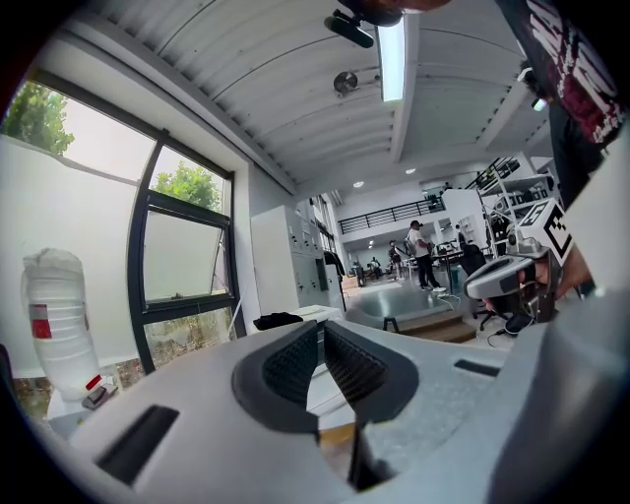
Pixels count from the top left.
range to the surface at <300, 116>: 135 cm
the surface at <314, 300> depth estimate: 147 cm
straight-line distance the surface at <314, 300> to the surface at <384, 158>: 243 cm
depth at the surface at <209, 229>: 132 cm
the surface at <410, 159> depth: 203 cm
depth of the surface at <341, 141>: 180 cm
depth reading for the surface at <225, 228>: 144 cm
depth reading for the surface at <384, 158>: 214 cm
